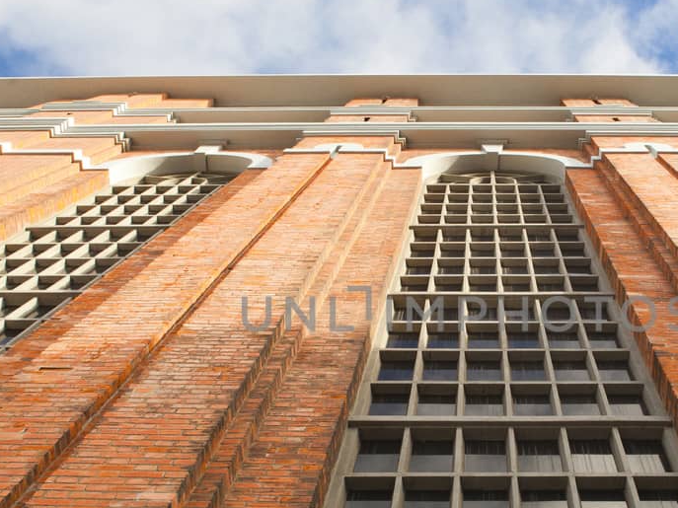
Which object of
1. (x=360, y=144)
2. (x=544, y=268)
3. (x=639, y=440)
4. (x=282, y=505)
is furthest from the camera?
(x=360, y=144)

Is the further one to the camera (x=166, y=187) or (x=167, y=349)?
(x=166, y=187)

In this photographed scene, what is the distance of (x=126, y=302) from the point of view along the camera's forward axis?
25.1ft

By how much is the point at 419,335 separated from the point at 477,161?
8320mm

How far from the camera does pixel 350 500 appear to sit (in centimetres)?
548

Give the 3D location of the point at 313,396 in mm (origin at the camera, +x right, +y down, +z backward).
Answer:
(-182, 1123, -6088)

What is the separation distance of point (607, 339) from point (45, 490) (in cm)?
545

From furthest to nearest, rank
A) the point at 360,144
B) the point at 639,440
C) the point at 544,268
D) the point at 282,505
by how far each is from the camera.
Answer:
the point at 360,144 → the point at 544,268 → the point at 639,440 → the point at 282,505

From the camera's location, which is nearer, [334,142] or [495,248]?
[495,248]

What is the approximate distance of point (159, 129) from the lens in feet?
56.7

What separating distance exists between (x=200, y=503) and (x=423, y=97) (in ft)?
57.1

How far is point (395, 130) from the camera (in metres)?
15.9

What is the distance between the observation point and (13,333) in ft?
29.1

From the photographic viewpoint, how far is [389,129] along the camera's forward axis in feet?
52.3

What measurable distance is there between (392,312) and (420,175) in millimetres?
5451

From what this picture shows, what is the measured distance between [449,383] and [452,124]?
32.8 ft

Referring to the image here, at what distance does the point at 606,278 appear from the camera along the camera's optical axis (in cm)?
904

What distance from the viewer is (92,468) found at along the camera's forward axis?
200 inches

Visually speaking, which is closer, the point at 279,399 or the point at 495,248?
the point at 279,399

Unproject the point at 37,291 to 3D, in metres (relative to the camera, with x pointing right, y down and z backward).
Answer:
(-3.39, 0.46, -9.51)

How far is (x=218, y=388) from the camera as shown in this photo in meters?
5.89

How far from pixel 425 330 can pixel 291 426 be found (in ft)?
8.30

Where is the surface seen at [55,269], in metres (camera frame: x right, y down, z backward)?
(-3.56, 0.24, -10.64)
